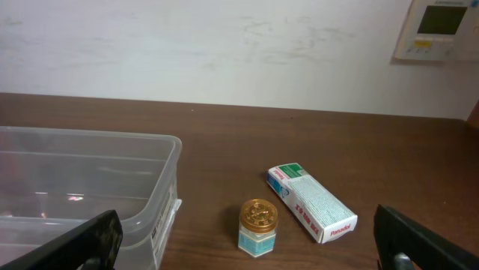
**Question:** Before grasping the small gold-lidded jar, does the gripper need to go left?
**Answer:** No

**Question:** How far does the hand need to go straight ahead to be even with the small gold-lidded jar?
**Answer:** 0.122m

